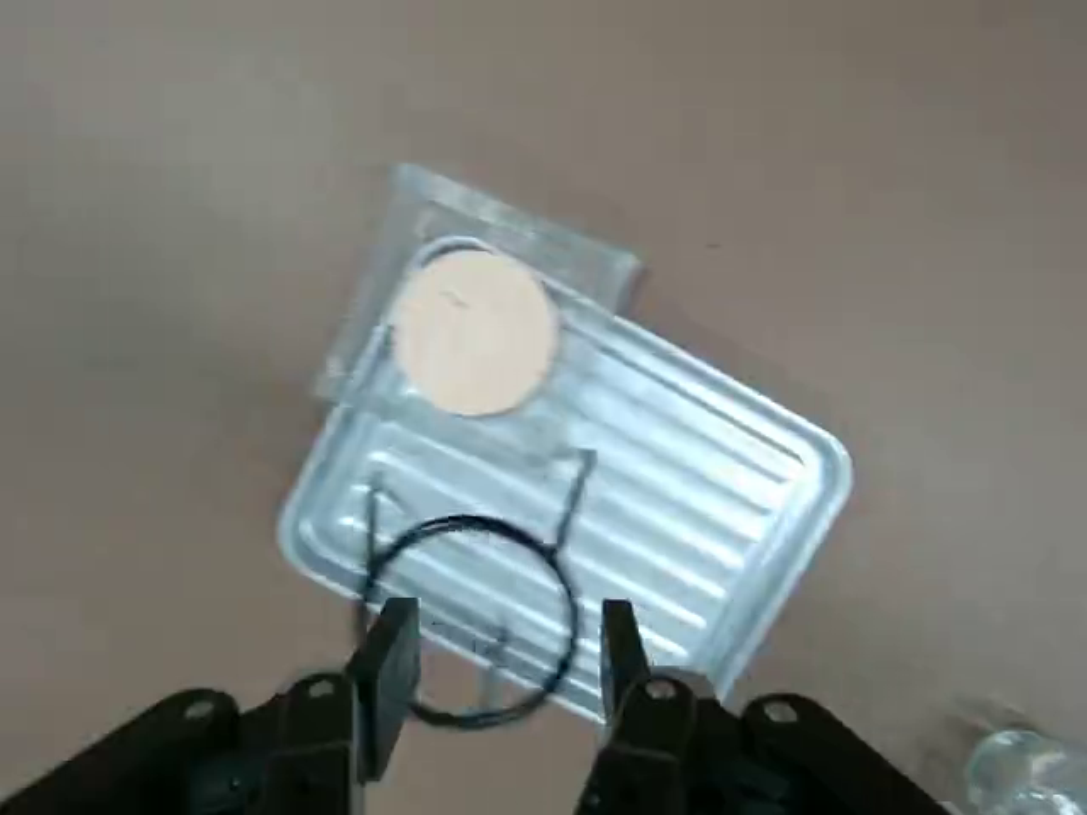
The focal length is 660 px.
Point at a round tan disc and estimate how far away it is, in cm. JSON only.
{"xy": [471, 330], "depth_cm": 33.5}
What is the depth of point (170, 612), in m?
0.36
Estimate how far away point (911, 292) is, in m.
0.35
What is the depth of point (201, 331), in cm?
34.5
